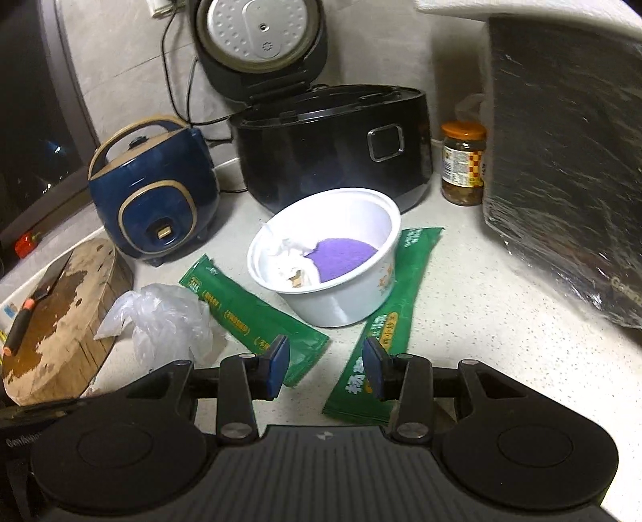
Distance from camera: which is greater, point column 450, row 344 or point column 370, row 25?
Answer:
Point column 370, row 25.
Would you say point column 478, row 42 is behind point column 423, row 486, depth-wise, from the camera's view?
Answer:
Yes.
Say whether point column 403, row 309 is located less than 0.4 meters from the camera that shot this.
Answer:
Yes.
how far apart point column 370, row 25 and point column 450, row 344
Answer in metres.
Answer:
0.570 meters.
distance from camera to point column 203, row 163 in metres?
Answer:
0.415 meters.
